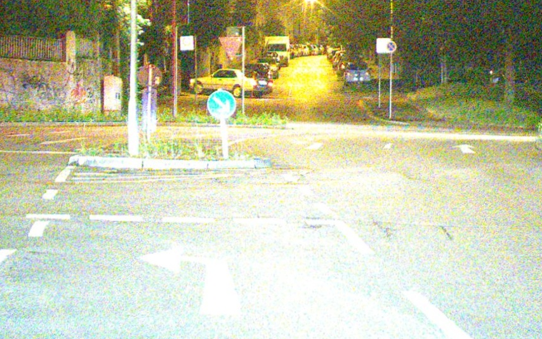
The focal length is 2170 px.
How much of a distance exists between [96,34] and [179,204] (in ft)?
142

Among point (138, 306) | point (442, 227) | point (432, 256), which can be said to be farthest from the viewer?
point (442, 227)

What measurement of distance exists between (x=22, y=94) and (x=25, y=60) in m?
0.99

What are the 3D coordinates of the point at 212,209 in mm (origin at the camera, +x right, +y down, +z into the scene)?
(-599, 409, 22581)

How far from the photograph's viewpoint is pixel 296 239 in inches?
757

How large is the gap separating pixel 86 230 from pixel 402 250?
9.79 feet

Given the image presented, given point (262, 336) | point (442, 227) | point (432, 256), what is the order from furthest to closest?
point (442, 227), point (432, 256), point (262, 336)

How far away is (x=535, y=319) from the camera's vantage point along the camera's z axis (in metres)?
13.4

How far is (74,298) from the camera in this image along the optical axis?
14047 millimetres

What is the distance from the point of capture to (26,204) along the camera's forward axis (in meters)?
23.1

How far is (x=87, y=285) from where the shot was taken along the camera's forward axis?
1489 cm

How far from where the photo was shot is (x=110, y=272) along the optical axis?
15.8 meters

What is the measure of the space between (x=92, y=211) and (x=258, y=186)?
5.38 m

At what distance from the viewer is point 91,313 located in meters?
13.3

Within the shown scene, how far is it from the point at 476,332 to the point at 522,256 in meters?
5.87

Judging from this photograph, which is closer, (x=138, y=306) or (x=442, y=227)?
(x=138, y=306)

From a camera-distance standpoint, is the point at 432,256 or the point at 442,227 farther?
the point at 442,227

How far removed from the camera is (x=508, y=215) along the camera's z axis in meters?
22.8

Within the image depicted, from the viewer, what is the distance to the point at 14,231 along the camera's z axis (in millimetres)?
19417

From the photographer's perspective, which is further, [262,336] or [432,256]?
[432,256]

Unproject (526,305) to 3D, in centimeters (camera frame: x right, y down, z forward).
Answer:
(168, 89, 1431)

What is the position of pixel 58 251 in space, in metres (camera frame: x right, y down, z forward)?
(-1.70, 0.65, 17.49)

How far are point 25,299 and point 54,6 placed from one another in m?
51.3
